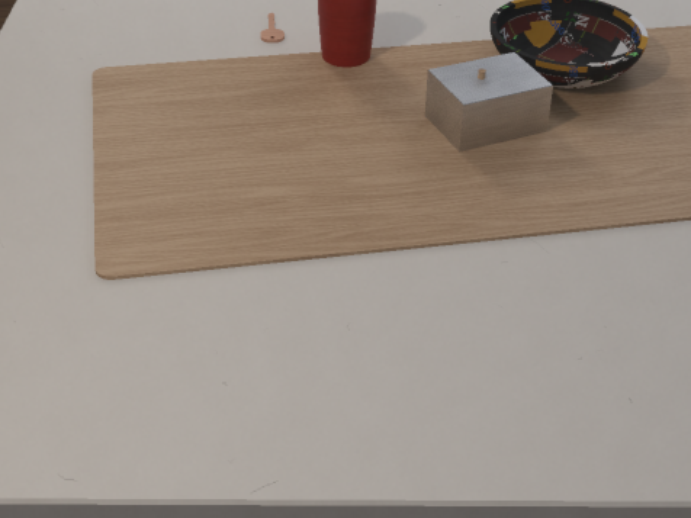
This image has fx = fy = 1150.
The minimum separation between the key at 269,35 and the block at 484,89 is 6.7 inches.
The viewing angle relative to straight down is 51°.
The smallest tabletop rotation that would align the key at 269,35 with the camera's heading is 5°.
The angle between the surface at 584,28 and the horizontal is 47°.
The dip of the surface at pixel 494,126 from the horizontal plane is 90°.
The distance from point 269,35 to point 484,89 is 9.2 inches.
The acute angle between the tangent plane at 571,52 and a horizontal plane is 0°.
